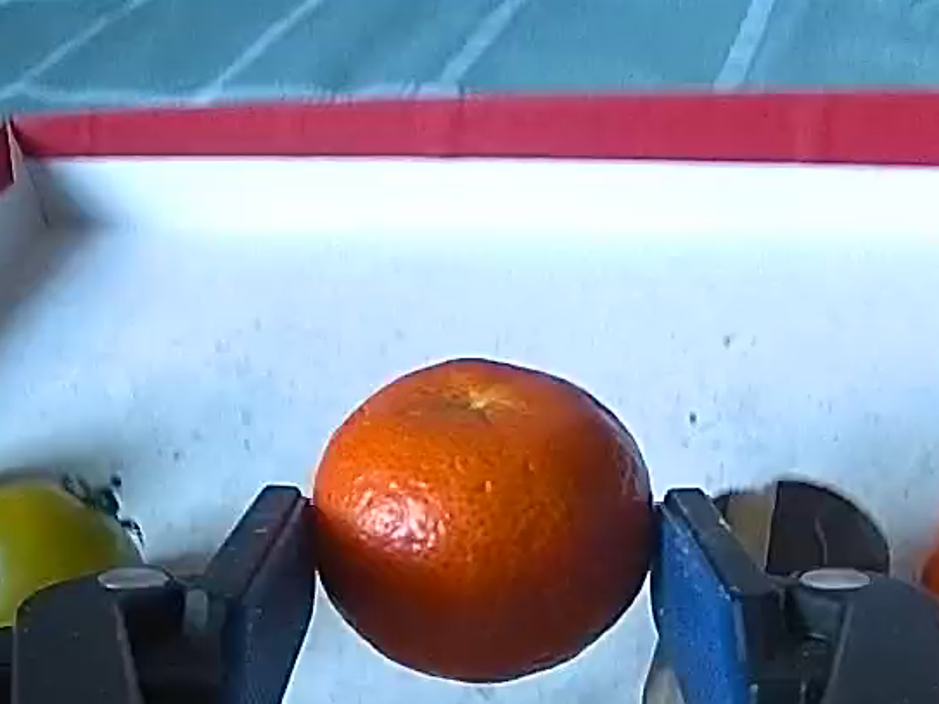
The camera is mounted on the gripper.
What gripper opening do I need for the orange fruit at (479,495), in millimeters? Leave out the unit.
32
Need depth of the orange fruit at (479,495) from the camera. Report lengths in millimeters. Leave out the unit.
118
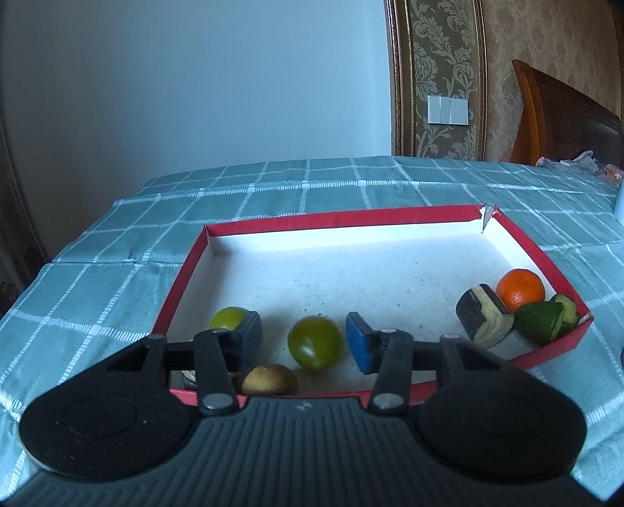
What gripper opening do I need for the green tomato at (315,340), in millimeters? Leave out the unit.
31
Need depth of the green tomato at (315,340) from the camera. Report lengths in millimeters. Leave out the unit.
157
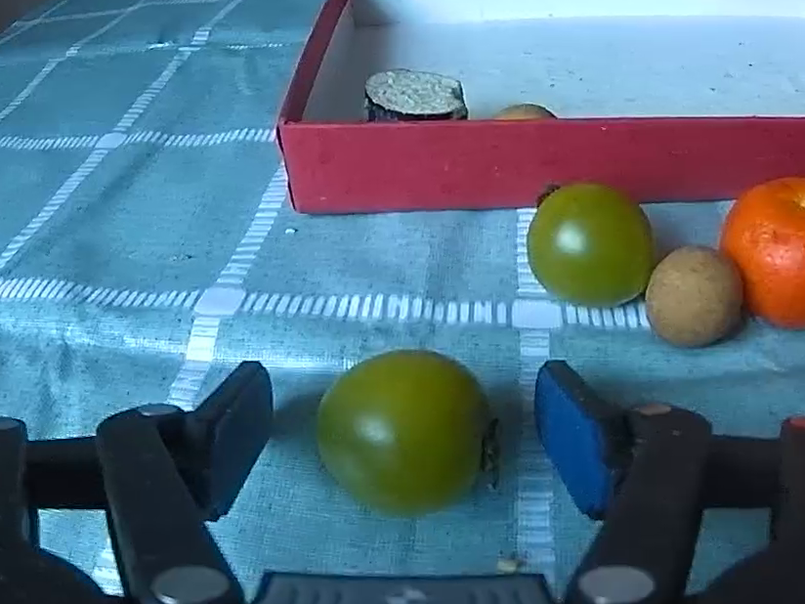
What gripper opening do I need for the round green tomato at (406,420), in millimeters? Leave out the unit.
33
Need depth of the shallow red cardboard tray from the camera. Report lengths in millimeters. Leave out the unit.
226
